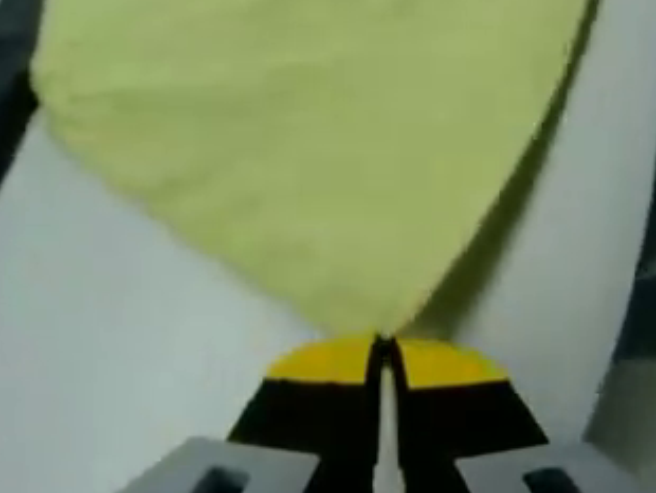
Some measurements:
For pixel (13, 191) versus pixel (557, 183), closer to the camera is pixel (557, 183).
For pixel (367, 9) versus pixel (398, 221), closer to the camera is pixel (398, 221).
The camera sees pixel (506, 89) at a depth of 16.4 cm.
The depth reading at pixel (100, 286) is 18.2 cm.
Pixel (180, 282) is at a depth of 17.5 cm.
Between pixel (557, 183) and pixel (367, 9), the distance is 11.7 cm.
